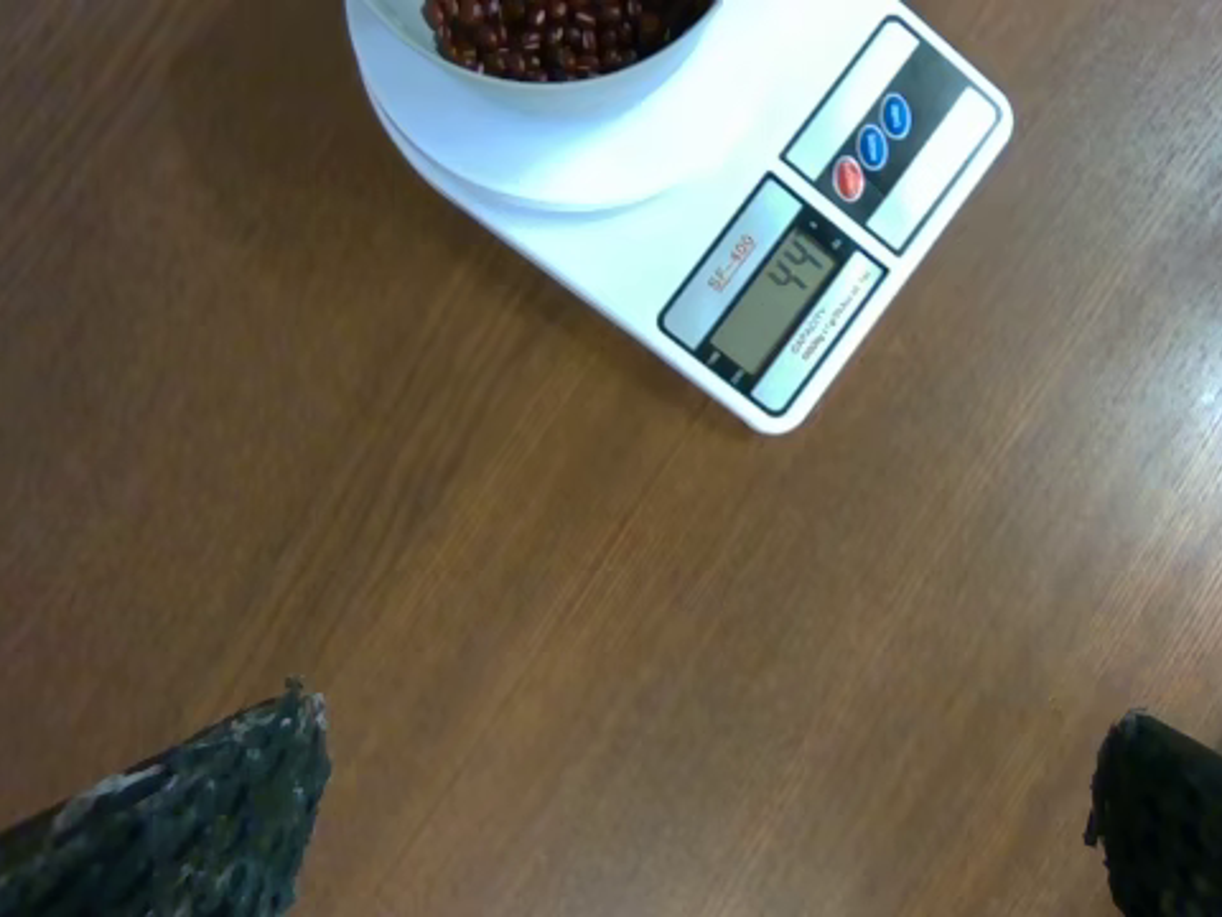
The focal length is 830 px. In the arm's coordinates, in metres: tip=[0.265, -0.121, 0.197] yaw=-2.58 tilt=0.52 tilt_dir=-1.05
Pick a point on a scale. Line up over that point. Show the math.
Scale: pixel (737, 205)
Where the gripper would land: (708, 587)
Error right in the image ≈ 0.009 m
Error up in the image ≈ 0.134 m
Image right, in the arm's axes = (cos(yaw), sin(yaw)) = (cos(-2.58), sin(-2.58)) = (-0.846, -0.533)
Image up, in the arm's axes = (-sin(yaw), cos(yaw)) = (0.533, -0.846)
Move = error right × image right + error up × image up = 0.009 × (-0.846, -0.533) + 0.134 × (0.533, -0.846) = (0.064, -0.118) m
Target = tip + move = (0.265, -0.121) + (0.064, -0.118) = (0.329, -0.239) m
Length of the move = √(0.064² + (-0.118)²) = 0.134 m
Lined up before moving (within 0.02 m)? 0.134 ≥ 0.02, so no
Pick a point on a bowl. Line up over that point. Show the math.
Bowl: pixel (612, 90)
Where the gripper would land: (708, 587)
Error right in the image ≈ -0.029 m
Error up in the image ≈ 0.148 m
Image right, in the arm's axes = (cos(yaw), sin(yaw)) = (cos(-2.58), sin(-2.58)) = (-0.846, -0.533)
Image up, in the arm's axes = (-sin(yaw), cos(yaw)) = (0.533, -0.846)
Move = error right × image right + error up × image up = -0.029 × (-0.846, -0.533) + 0.148 × (0.533, -0.846) = (0.103, -0.110) m
Target = tip + move = (0.265, -0.121) + (0.103, -0.110) = (0.368, -0.231) m
Length of the move = √(0.103² + (-0.110)²) = 0.151 m
Lined up before moving (within 0.02 m)? 0.151 ≥ 0.02, so no
